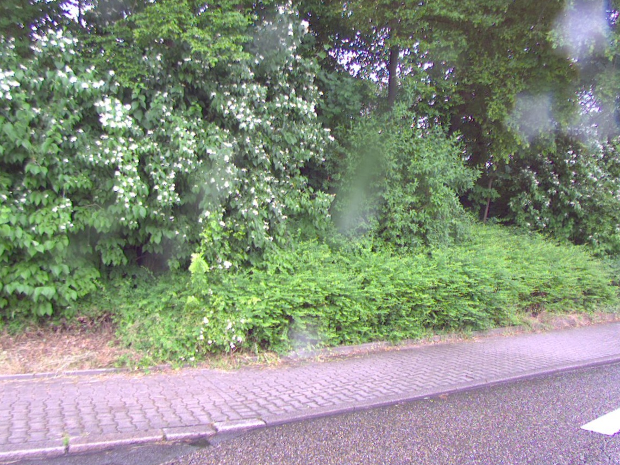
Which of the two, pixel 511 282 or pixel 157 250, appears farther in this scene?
pixel 511 282

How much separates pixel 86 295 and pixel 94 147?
1.90 m

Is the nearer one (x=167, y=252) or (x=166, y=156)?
(x=166, y=156)

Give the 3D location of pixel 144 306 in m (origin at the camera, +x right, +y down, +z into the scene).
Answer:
(-2.16, 0.93, 6.83)

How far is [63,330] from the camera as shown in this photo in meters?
6.45

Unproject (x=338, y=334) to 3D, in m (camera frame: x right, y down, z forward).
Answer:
(0.41, 1.41, 7.79)

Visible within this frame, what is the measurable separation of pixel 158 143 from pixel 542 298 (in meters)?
7.91

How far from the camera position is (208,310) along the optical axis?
6620 millimetres

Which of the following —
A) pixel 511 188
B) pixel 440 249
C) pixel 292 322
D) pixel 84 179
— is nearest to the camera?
pixel 84 179

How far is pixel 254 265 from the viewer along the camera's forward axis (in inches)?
305

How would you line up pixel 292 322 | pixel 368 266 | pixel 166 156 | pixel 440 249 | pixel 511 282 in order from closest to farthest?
pixel 166 156 → pixel 292 322 → pixel 368 266 → pixel 440 249 → pixel 511 282

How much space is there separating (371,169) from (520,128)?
3.67 meters

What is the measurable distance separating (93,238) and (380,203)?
15.5 ft

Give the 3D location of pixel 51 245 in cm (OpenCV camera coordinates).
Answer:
(-297, 15, 595)

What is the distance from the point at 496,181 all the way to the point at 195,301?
32.1 feet

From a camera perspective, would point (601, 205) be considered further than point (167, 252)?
Yes

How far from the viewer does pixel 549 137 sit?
41.2 ft

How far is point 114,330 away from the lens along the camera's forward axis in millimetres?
6664

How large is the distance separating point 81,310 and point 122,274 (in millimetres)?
1262

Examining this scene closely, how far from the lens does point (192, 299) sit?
21.6 ft

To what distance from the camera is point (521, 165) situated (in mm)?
13983

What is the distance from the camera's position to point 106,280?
721 cm

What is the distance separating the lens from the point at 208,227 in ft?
21.1
